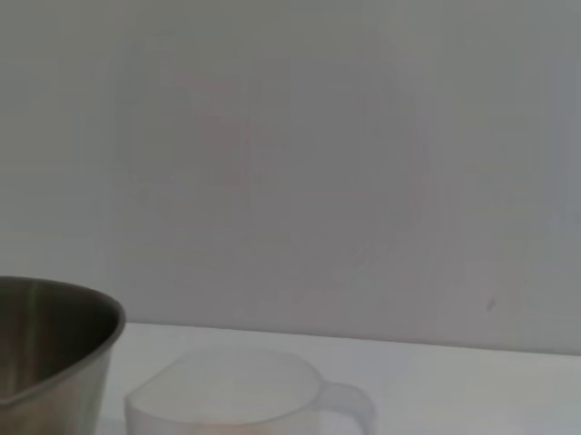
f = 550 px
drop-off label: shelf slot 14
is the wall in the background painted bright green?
no, the wall in the background is a plain greyish white.
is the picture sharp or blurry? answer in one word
blurry
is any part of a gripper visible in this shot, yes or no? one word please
no
What distance separates the handle at pixel (349, 402) from the camera? (Unit: centimeters) Round it.
40 centimetres.
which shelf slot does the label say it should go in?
the label says it should go in shelf slot 14.
